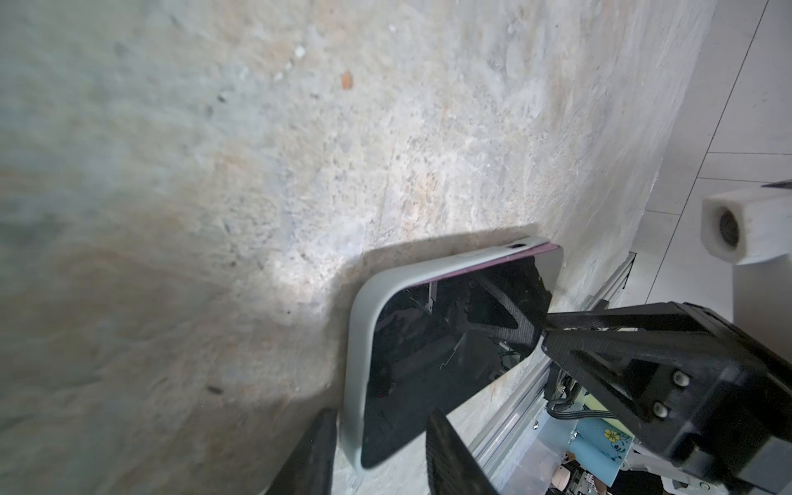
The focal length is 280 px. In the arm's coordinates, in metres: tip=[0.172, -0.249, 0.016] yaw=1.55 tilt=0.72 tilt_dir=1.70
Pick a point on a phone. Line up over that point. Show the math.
Phone: at (446, 318)
Going straight down, the gripper lands at: (379, 424)
Gap right in the image ≈ 0.032 m
Gap up in the image ≈ 0.026 m
Image right, in the arm's axes = (cos(yaw), sin(yaw)) = (cos(1.55), sin(1.55)) = (0.021, 1.000)
Image up, in the arm's axes = (-sin(yaw), cos(yaw)) = (-1.000, 0.021)
Move = gap right × image right + gap up × image up = 0.032 × (0.021, 1.000) + 0.026 × (-1.000, 0.021) = (-0.025, 0.033) m
Goal = tip + move = (0.172, -0.249) + (-0.025, 0.033) = (0.147, -0.216) m
Length of the move = √((-0.025)² + 0.033²) = 0.041 m
Lined up already (within 0.02 m)? 0.041 ≥ 0.02, so no
